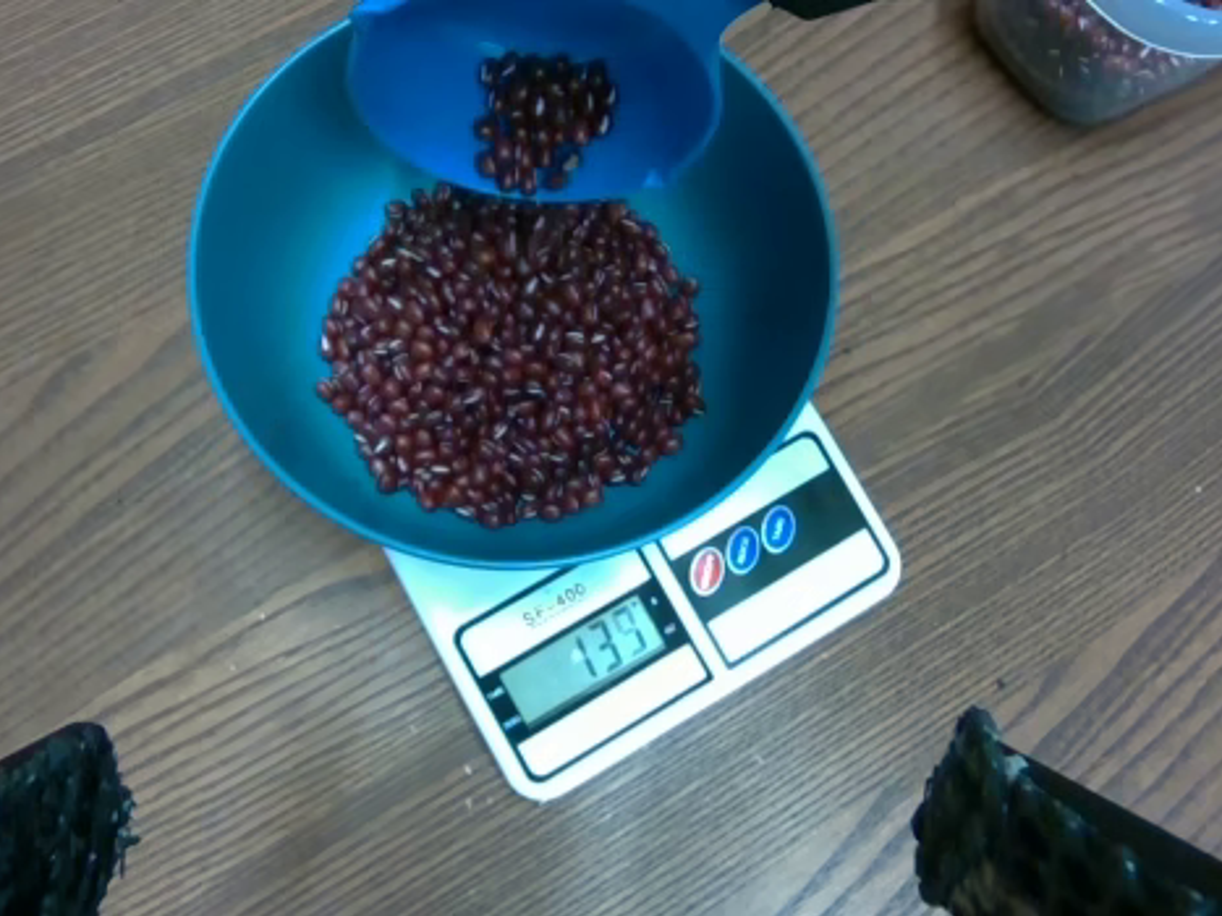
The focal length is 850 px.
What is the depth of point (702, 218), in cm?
27.5
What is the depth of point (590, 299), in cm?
26.4
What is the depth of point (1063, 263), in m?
0.338
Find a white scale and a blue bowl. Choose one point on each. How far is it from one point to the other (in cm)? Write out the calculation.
White scale: at (592, 650), depth ≈ 27.8 cm
Blue bowl: at (307, 179), depth ≈ 25.7 cm
Gap across the image ≈ 17.1 cm
Depth gap = 27.8 − 25.7 = 2.1 cm
Total distance = √(gap across the image² + depth gap²) = √(17.1² + 2.1²) = 17.2 cm
